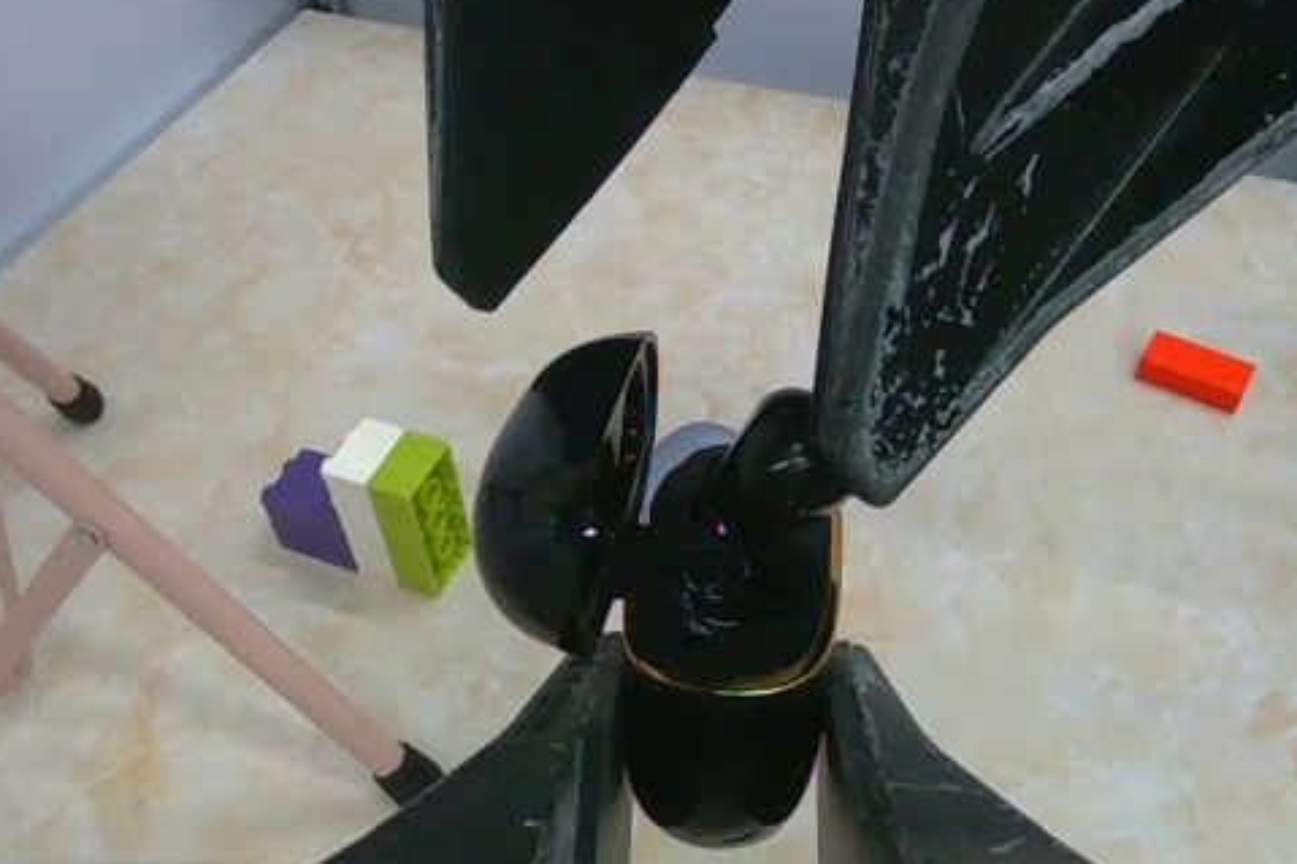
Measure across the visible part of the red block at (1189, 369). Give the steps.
True size ≈ 4.9 cm
Endpoints: (1145, 353), (1244, 389)
Apparent size = √((1244 - 1145)² + (389 - 353)²) = 105 px
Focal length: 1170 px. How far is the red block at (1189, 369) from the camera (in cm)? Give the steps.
Depth = focal length · true size / apparent size = 1170 · 4.9 / 105 = 54.6 cm
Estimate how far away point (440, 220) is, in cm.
17.8
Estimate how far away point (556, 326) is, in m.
0.601
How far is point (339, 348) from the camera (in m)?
0.591
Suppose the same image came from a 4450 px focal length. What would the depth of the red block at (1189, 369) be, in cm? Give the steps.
Depth = focal length · true size / apparent size = 4450 · 4.9 / 105 = 207.7 cm
